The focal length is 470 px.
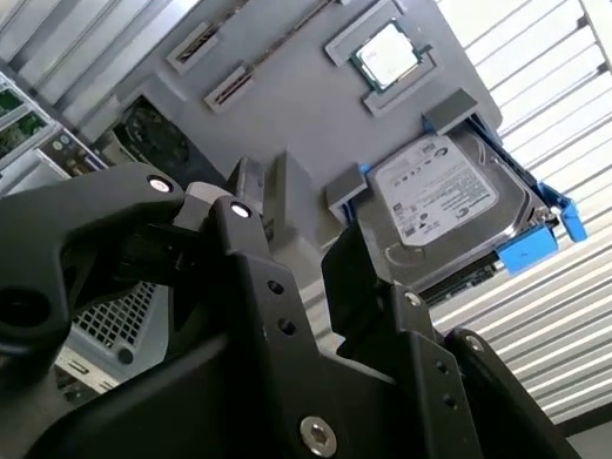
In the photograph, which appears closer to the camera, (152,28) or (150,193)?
(150,193)

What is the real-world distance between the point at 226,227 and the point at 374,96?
26.0 centimetres

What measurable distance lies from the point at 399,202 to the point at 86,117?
0.802ft

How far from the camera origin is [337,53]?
1.045 feet

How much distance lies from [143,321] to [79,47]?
200 millimetres

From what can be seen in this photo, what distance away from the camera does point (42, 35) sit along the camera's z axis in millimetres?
316

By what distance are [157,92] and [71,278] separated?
0.864 feet

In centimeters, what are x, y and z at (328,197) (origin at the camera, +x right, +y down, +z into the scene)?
(1.7, -2.5, 36.2)

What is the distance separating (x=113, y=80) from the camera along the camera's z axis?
33.4cm

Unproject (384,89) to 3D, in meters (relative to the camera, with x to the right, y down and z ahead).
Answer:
(0.056, -0.099, 0.332)

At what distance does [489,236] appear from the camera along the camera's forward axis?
24.5 cm

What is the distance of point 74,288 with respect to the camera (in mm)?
85

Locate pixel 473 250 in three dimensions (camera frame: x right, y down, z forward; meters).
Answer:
(0.087, 0.011, 0.247)

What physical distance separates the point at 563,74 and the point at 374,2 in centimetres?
15.4

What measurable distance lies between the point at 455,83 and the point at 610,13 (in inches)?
4.40

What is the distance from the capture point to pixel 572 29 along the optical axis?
0.333 m

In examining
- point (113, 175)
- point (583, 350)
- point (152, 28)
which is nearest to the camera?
point (113, 175)

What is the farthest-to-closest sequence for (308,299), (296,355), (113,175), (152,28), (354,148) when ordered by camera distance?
(308,299) → (354,148) → (152,28) → (113,175) → (296,355)

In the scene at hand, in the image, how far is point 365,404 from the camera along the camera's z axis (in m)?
0.082

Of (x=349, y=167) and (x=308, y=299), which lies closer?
(x=349, y=167)

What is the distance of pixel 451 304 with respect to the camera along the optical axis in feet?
1.511

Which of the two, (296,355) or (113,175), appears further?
(113,175)

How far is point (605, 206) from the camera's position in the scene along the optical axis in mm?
411
